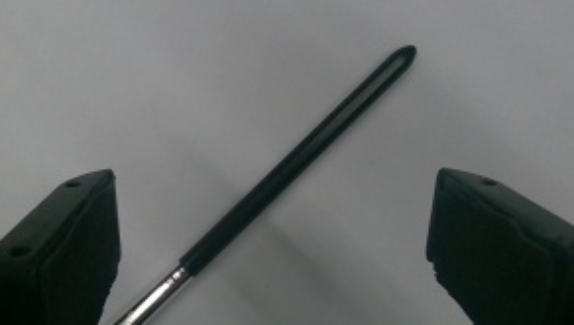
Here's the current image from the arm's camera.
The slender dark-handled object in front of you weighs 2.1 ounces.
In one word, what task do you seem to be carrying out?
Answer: Grasping
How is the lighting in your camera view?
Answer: The lighting is dim and flat, with only soft, faint shadows.
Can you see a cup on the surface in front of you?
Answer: No, there isn't one.
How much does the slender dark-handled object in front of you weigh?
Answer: It weighs 2.1 ounces.
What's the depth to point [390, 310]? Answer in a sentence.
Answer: It's 0.143 meters away.
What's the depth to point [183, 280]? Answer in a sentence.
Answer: The camera is 0.135 meters from point [183, 280].
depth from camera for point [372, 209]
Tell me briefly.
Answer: Roughly 0.145 meters from the viewpoint.
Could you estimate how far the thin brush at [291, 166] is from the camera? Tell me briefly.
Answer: Around 0.140 meters.
